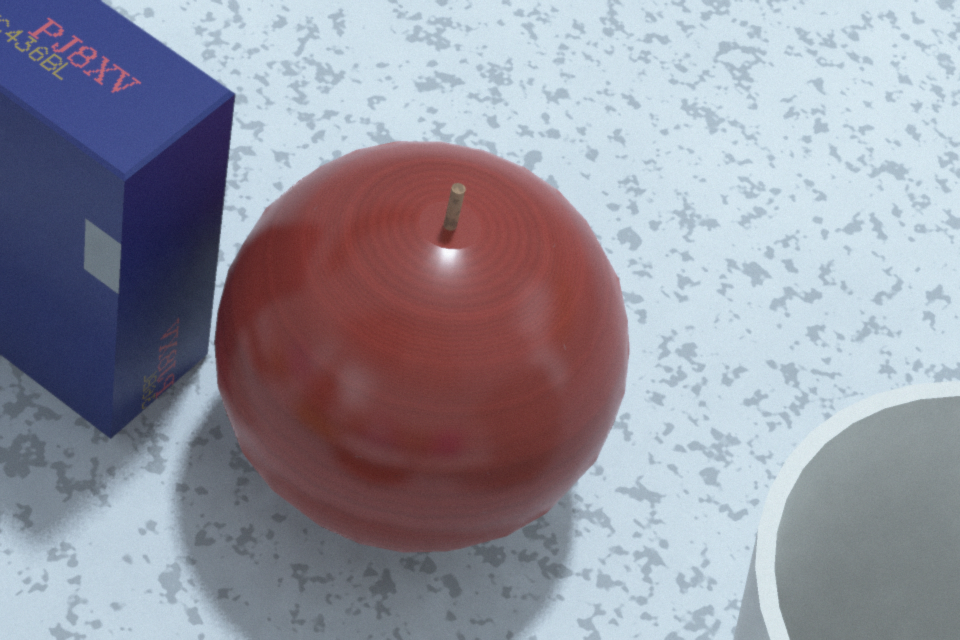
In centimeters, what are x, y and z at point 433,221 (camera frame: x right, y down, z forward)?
(-0.8, -1.8, 41.2)

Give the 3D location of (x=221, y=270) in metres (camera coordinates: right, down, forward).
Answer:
(-0.056, -0.011, 0.491)

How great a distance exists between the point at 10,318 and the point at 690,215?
6.24 inches

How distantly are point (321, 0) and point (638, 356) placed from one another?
12.2 centimetres

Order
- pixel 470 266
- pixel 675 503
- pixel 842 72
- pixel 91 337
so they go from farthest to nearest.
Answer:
pixel 842 72, pixel 675 503, pixel 91 337, pixel 470 266

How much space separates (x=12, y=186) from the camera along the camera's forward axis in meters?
0.423

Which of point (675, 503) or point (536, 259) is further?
point (675, 503)

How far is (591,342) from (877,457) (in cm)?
6.1

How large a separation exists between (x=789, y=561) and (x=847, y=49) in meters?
0.211

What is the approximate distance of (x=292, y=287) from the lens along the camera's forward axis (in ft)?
1.348

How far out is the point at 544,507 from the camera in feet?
1.411

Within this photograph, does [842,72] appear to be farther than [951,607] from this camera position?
Yes

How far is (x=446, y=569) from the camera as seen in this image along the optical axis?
0.454 meters

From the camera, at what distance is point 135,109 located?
40.7 cm

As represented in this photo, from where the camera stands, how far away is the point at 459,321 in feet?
1.324

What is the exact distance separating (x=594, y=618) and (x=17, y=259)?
133 millimetres

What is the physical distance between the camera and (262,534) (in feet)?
1.485

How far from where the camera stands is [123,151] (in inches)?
15.76

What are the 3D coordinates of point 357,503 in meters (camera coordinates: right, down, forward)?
(-0.022, 0.033, 0.415)

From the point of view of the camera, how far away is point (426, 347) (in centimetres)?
40.2

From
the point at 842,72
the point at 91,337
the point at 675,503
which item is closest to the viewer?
the point at 91,337

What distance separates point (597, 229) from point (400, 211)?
11.0cm

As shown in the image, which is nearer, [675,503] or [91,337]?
[91,337]
